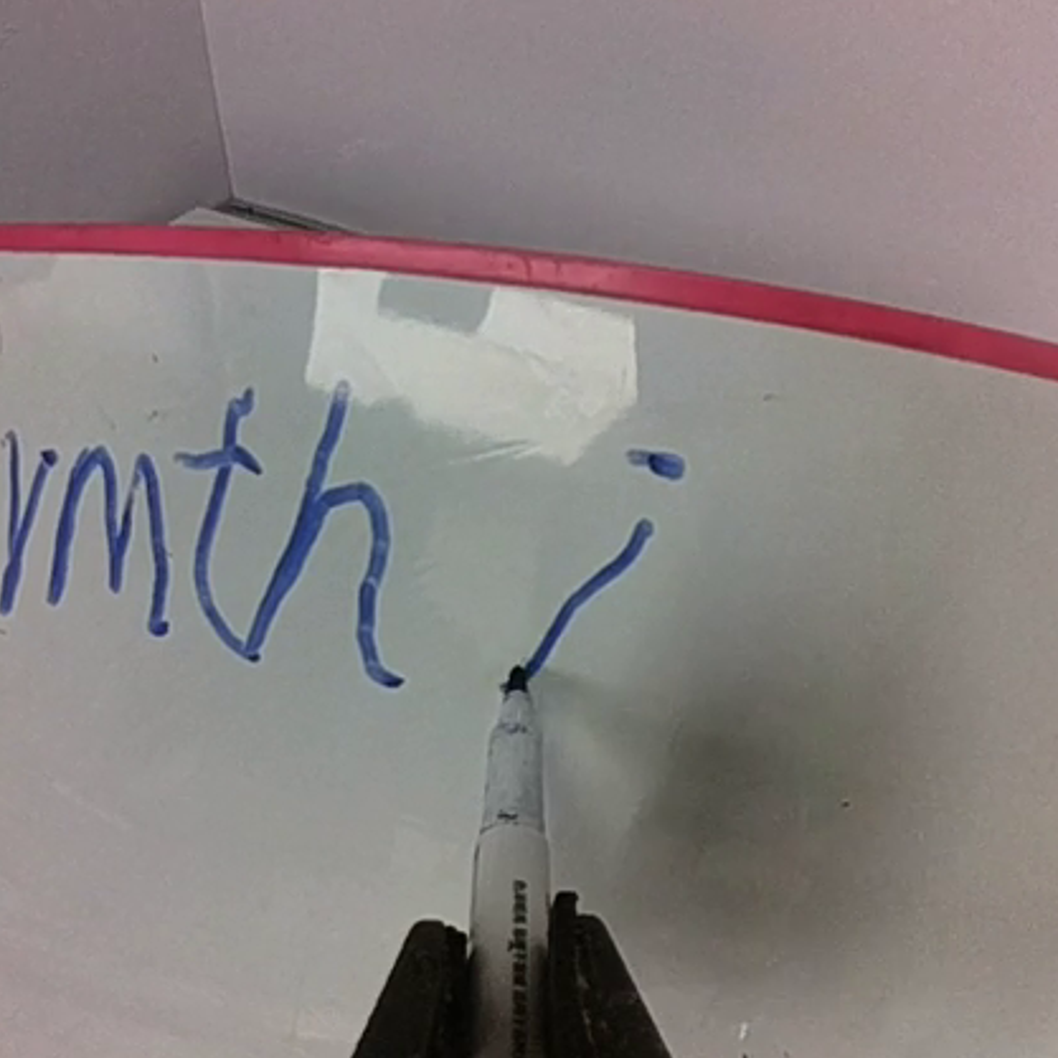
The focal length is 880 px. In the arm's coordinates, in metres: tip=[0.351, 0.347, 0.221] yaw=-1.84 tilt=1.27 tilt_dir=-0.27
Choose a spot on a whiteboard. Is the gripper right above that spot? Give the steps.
Whiteboard: pixel (927, 719)
Where the gripper would land: (519, 953)
Offset right in the picture ≈ 0.068 m
Offset up in the picture ≈ 0.039 m
Picture right, in the arm's axes = (cos(yaw), sin(yaw)) = (cos(-1.84), sin(-1.84)) = (-0.266, -0.964)
Picture up, in the arm's axes = (-sin(yaw), cos(yaw)) = (0.964, -0.266)
Move = offset right × picture right + offset up × picture up = 0.068 × (-0.266, -0.964) + 0.039 × (0.964, -0.266) = (0.020, -0.076) m
Target = tip + move = (0.351, 0.347) + (0.020, -0.076) = (0.371, 0.271) m
Distance to move = √(0.020² + (-0.076)²) = 0.079 m
Lined up (within 0.02 m)? 0.079 ≥ 0.02, so no
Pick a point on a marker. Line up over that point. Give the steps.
Marker: pixel (511, 808)
Where the gripper would land: (519, 953)
Offset right in the picture ≈ -0.001 m
Offset up in the picture ≈ 0.022 m
Picture right, in the arm's axes = (cos(yaw), sin(yaw)) = (cos(-1.84), sin(-1.84)) = (-0.266, -0.964)
Picture up, in the arm's axes = (-sin(yaw), cos(yaw)) = (0.964, -0.266)
Move = offset right × picture right + offset up × picture up = -0.001 × (-0.266, -0.964) + 0.022 × (0.964, -0.266) = (0.021, -0.005) m
Target = tip + move = (0.351, 0.347) + (0.021, -0.005) = (0.372, 0.342) m
Distance to move = √(0.021² + (-0.005)²) = 0.022 m
Lined up to begin with (within 0.02 m)? 0.022 ≥ 0.02, so no
